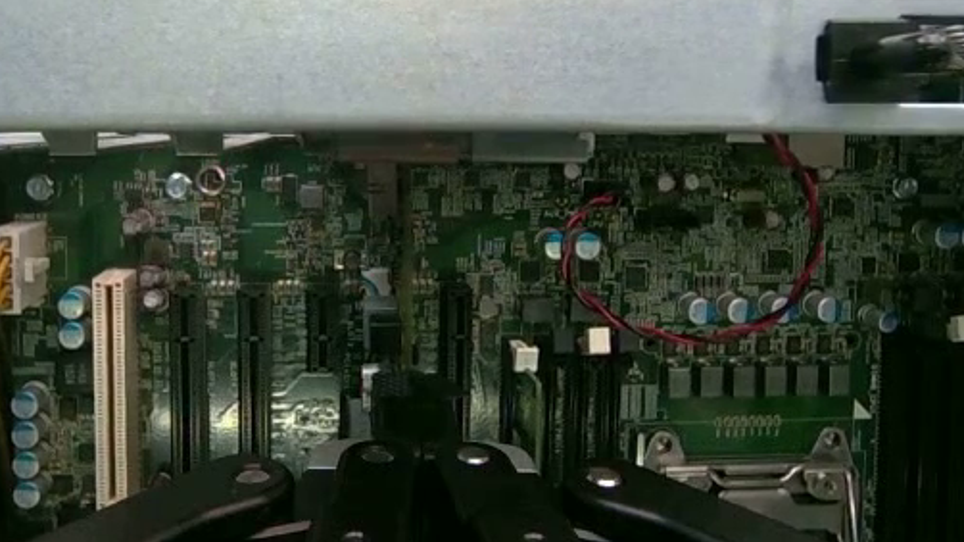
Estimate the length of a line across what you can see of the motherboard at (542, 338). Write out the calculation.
Physical size ≈ 27.5 cm
Endpoints: (9, 329), (883, 344)
Size in the image = √((883 - 9)² + (344 - 329)²) = 874 px
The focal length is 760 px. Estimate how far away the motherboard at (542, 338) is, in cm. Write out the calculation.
Distance from the camera = focal length × physical size / size in the image = 760 × 27.5 / 874 = 23.9 cm
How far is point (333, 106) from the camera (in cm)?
8.0
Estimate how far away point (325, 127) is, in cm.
8.2
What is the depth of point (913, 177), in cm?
24.0
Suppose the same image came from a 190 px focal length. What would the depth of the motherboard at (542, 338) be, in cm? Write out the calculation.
Distance from the camera = focal length × physical size / size in the image = 190 × 27.5 / 874 = 6.0 cm
